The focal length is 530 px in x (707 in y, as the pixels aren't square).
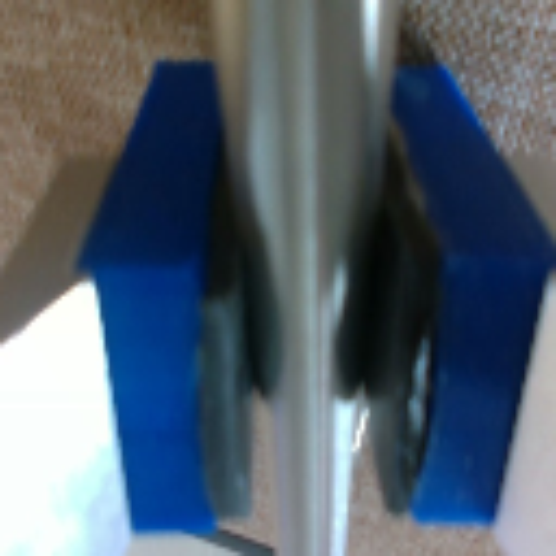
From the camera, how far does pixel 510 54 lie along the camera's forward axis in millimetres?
72

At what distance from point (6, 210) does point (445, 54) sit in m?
0.093

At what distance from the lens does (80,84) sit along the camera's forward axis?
89mm

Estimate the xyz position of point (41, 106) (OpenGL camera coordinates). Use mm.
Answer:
(-42, 22, -95)

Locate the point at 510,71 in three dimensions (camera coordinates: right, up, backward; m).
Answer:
(0.031, 0.021, -0.073)

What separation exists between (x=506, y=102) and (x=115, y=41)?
5.8cm

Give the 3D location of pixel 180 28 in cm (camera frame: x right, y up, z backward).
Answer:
(-1.4, 2.7, -7.9)

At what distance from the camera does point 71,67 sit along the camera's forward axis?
0.088m

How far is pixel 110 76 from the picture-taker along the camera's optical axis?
86 mm

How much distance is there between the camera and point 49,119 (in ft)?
0.316

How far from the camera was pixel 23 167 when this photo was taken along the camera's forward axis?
107mm

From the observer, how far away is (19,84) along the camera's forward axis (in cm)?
9.4

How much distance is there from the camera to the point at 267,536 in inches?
7.46

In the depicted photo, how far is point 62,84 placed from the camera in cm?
9.1
